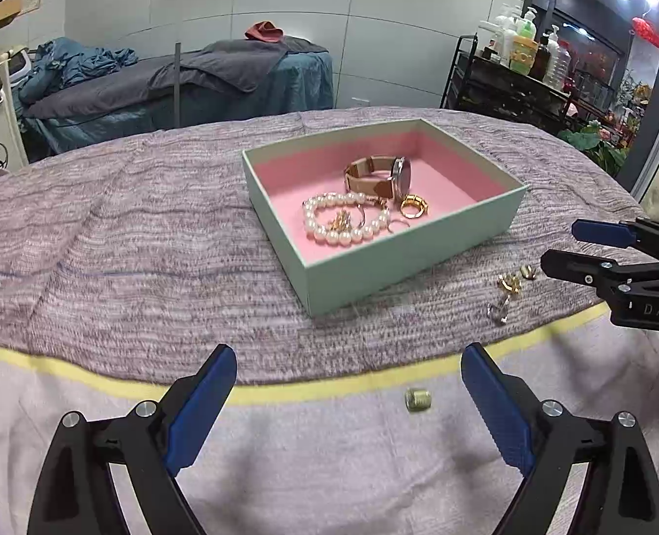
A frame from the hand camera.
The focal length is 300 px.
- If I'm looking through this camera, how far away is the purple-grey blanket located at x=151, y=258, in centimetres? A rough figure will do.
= 21
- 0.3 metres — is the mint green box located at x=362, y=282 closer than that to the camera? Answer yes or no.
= yes
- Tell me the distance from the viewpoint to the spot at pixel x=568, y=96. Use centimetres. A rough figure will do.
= 58
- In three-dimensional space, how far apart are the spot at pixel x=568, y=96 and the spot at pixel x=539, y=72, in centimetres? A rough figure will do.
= 12
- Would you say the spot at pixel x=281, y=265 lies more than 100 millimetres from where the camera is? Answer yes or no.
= yes
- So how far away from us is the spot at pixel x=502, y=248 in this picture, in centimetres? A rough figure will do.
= 23
